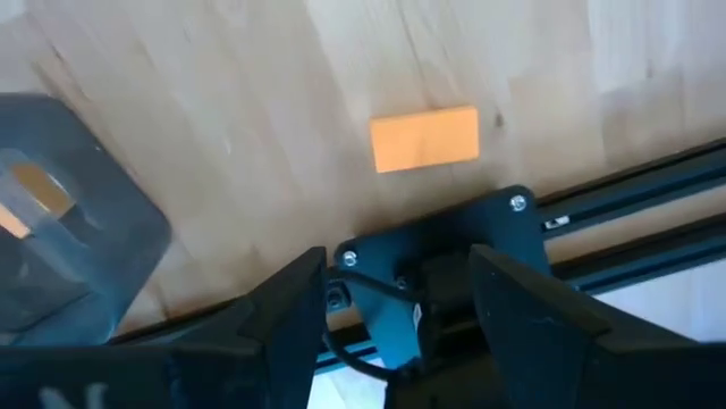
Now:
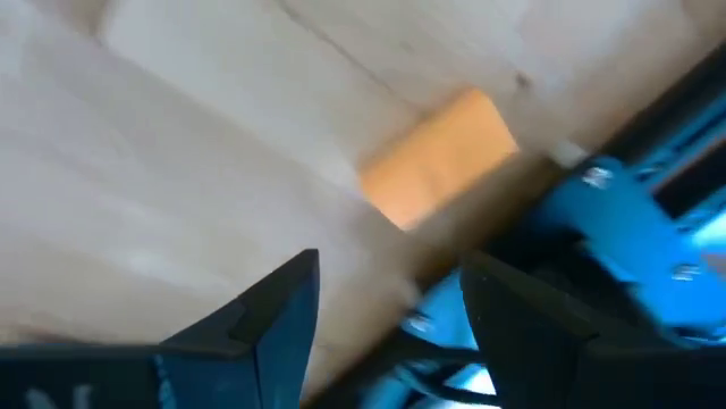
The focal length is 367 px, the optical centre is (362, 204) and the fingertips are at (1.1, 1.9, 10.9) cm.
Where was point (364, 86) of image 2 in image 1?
[408, 62]
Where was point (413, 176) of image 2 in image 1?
[408, 141]
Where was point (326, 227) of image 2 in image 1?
[325, 148]
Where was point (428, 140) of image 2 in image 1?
[428, 121]
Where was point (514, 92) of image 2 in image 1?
[491, 125]
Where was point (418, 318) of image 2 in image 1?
[349, 253]
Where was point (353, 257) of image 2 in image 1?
[327, 184]
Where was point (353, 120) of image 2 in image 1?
[389, 82]
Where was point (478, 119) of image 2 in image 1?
[464, 124]
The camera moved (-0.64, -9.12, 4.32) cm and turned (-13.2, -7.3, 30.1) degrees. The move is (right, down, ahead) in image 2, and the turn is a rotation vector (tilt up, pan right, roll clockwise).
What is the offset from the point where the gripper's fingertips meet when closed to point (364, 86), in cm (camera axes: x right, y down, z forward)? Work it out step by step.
In image 1: (408, 62)
Lens distortion: small
Without the rotation = (408, 62) rotated by (13.2, 7.3, -30.1) degrees = (350, -63)
Parallax in y = -63 - 86 = -149 px
Pixels from centre = -63 - 204 = -267 px
Depth = (focal length * move down - pixels from centre * move ahead) / parallax = (367 * (-9.12) - (-267) * 4.32) / (-149) = (-3347.04 - (-1153.44)) / (-149) = -2193.6 / (-149) = 14.7 cm
Right of the camera = (x - centre x) * depth / focal length = (364 - 362) * 14.7 / 367 = 0.1 cm
Down from the camera = (y - centre y) * depth / focal length = (86 - 204) * 14.7 / 367 = -4.7 cm
From the fingertips = (right, down, depth) - fingertips = (0.1, -4.7, 14.7) - (1.1, 1.9, 10.9) = (-1.0, -6.6, 3.8) cm
Would closing now pinch that exact spot? no
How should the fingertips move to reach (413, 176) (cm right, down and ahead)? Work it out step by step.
In image 1: (408, 141)
Lens distortion: small
Without the rotation = (408, 141) rotated by (13.2, 7.3, -30.1) degrees = (395, 21)
Parallax in y = 21 - 176 = -155 px
Pixels from centre = 21 - 204 = -183 px
Depth = (focal length * move down - pixels from centre * move ahead) / parallax = (367 * (-9.12) - (-183) * 4.32) / (-155) = (-3347.04 - (-790.56)) / (-155) = -2556.48 / (-155) = 16.5 cm
Right of the camera = (x - centre x) * depth / focal length = (413 - 362) * 16.5 / 367 = 2.3 cm
Down from the camera = (y - centre y) * depth / focal length = (176 - 204) * 16.5 / 367 = -1.3 cm
From the fingertips = (right, down, depth) - fingertips = (2.3, -1.3, 16.5) - (1.1, 1.9, 10.9) = (1.2, -3.2, 5.6) cm
Would closing now pinch that exact spot? no
